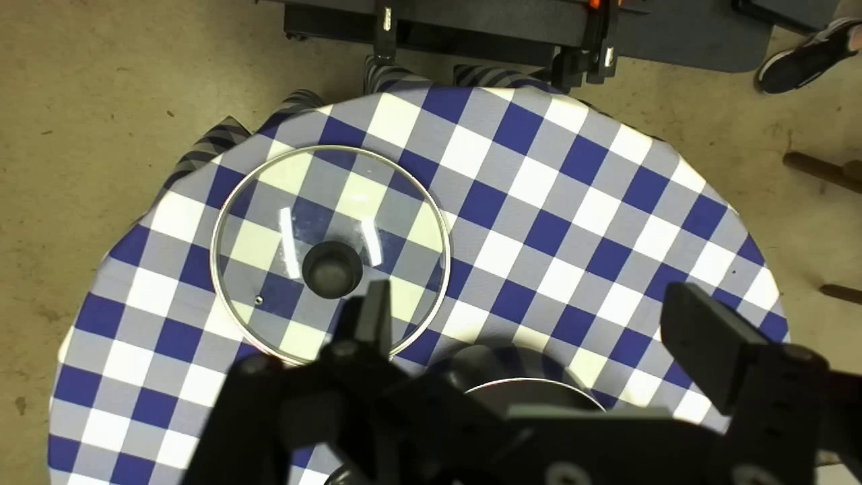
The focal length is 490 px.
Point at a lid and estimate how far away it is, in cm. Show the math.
Location: (330, 223)
Edges: (211, 264), (448, 241)
Size in the image = √((448 - 211)² + (264 - 241)²) = 238 px
True size ≈ 24.7 cm
Depth = focal length · true size / size in the image = 490 · 24.7 / 238 = 50.9 cm
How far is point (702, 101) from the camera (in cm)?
132.5
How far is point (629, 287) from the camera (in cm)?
57.1
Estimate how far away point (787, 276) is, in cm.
149.7
